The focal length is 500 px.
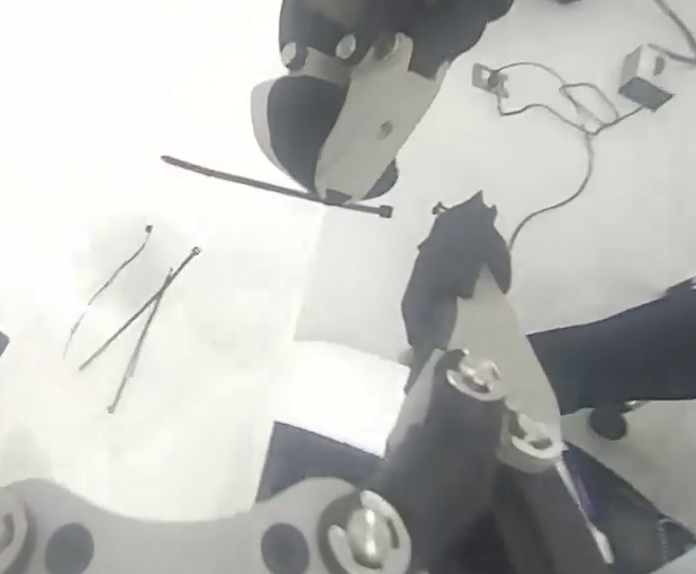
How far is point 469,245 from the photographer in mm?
116

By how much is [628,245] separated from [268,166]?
57.18 inches

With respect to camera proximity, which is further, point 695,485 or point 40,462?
point 695,485

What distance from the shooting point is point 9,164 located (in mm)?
288

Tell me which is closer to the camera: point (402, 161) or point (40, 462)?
point (40, 462)

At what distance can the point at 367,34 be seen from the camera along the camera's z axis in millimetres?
150

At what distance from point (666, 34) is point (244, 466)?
102.33 inches

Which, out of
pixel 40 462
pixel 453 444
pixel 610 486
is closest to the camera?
pixel 453 444

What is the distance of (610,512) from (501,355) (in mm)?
769

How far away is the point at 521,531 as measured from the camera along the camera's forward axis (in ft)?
0.293

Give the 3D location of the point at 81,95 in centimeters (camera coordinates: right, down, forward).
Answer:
(-20.3, -14.7, 33.4)

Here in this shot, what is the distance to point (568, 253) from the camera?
1520 mm

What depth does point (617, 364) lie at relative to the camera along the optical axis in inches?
37.40

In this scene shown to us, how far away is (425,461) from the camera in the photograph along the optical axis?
0.081 metres

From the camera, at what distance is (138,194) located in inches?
12.78

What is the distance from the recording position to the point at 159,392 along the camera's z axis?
284 millimetres

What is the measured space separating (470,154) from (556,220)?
270 millimetres

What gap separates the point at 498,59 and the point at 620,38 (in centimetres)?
63.0

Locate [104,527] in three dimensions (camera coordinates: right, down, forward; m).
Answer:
(-0.030, 0.029, 0.061)

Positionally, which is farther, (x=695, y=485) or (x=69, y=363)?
(x=695, y=485)

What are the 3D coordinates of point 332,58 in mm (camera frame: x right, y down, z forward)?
(-5, -80, 172)

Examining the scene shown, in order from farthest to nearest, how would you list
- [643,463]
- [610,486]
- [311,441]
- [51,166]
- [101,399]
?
[643,463], [610,486], [311,441], [51,166], [101,399]

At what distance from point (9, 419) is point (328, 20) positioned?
24.9cm
